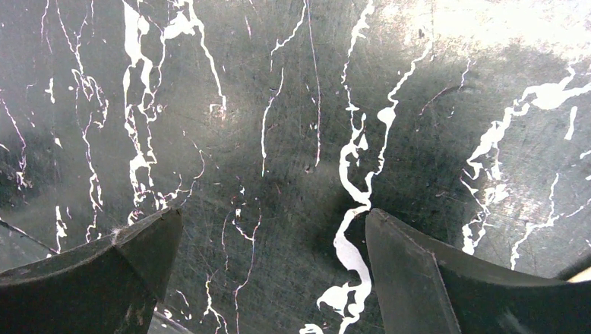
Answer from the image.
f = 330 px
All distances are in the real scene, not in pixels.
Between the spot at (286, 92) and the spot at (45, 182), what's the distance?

Around 20.8 centimetres.

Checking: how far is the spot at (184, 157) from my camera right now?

Around 18.6 centimetres.

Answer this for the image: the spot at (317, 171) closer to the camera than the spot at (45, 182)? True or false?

True.

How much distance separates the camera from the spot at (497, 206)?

Around 13.3 centimetres.

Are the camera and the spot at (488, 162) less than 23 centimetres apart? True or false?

True.

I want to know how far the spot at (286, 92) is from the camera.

Around 15.5 centimetres.

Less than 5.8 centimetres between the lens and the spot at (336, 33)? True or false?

False.

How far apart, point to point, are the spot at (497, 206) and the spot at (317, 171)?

Around 7.6 centimetres.

